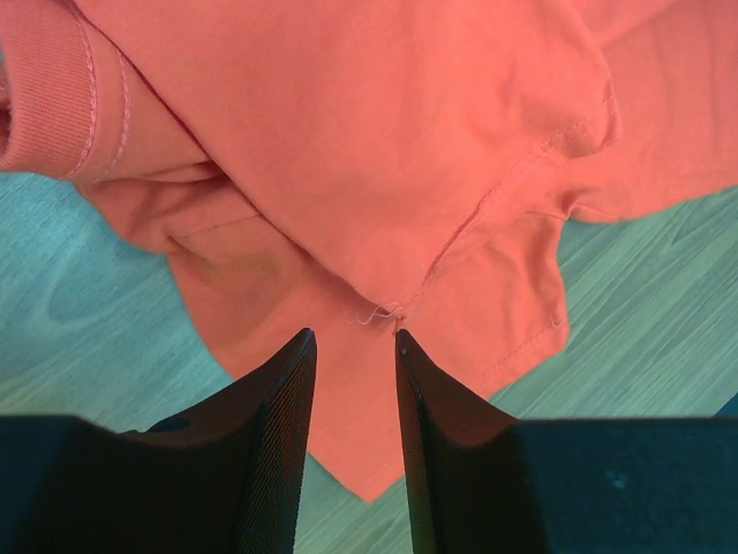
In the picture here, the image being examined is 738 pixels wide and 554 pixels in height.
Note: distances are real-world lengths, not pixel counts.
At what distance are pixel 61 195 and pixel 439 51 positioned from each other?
0.149 m

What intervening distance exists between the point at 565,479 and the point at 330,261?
0.148 metres

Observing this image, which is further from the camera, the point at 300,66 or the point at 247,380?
the point at 300,66

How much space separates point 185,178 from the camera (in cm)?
15.0

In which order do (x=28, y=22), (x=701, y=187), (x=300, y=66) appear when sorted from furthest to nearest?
(x=701, y=187), (x=300, y=66), (x=28, y=22)

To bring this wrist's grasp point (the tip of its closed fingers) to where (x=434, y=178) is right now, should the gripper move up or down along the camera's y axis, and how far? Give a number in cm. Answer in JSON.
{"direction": "up", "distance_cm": 6.0}

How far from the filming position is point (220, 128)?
0.144 m

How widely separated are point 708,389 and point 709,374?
0.049ft

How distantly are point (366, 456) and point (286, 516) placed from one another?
163 millimetres

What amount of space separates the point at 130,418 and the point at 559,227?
220 mm

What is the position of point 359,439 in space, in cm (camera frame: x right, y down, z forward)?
(-0.7, 8.3, 24.1)

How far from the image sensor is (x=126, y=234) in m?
0.155

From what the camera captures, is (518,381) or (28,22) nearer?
(28,22)

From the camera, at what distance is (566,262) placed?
258 mm

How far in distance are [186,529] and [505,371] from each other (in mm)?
234

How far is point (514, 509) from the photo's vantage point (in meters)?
0.032

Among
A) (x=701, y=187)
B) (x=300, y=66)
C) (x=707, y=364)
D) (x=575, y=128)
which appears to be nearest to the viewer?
(x=300, y=66)

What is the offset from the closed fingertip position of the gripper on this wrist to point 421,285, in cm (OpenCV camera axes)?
(2.8, -1.5, 5.3)

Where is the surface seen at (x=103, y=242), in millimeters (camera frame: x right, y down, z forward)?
(-102, -15, 170)

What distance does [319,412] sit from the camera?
22.7 centimetres

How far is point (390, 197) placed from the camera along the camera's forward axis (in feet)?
0.594

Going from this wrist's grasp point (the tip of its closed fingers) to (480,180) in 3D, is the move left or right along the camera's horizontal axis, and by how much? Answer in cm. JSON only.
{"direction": "right", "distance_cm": 5.5}

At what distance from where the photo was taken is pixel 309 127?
0.515 feet

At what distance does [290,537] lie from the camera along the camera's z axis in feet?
0.317

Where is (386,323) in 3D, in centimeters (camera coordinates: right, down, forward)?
(0.7, 2.0, 22.3)

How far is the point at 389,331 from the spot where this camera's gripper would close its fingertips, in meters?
0.078

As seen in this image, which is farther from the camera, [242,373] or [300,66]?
[242,373]
